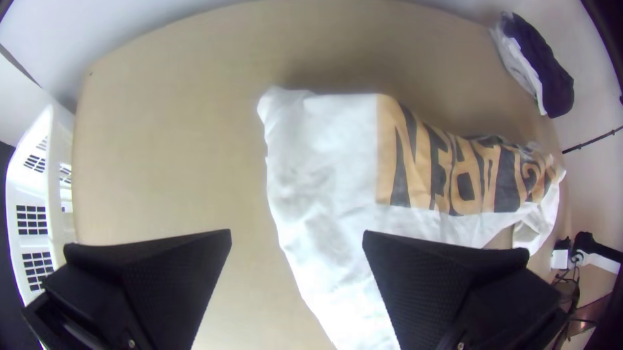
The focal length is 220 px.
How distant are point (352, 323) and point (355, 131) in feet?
0.56

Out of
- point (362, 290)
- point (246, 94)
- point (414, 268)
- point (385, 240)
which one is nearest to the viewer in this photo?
point (414, 268)

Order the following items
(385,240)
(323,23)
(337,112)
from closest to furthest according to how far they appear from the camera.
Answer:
(385,240), (337,112), (323,23)

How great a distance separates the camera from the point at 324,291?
16.2 centimetres

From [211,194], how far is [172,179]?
1.96 inches

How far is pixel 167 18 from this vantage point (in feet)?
0.95

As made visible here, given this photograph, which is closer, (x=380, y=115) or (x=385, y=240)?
(x=385, y=240)

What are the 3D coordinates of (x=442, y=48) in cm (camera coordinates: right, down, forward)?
(26.8, -24.0, 29.2)

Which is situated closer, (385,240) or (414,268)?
(414,268)

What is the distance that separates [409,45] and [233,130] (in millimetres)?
305

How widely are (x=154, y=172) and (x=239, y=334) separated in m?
0.20

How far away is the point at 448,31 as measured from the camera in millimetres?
308

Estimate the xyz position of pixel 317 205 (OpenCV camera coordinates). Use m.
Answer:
(0.018, 0.021, 0.180)

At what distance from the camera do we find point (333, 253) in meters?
0.17

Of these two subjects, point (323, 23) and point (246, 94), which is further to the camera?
point (323, 23)

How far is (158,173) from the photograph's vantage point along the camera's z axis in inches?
8.56

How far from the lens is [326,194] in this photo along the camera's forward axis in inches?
7.15

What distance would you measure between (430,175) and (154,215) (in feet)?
0.93

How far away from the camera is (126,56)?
0.24m

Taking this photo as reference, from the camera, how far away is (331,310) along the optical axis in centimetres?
16.4

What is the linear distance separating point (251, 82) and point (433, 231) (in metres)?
0.25

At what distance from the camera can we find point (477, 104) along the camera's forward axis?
0.28 m

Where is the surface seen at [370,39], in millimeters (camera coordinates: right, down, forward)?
(111, -210, 274)
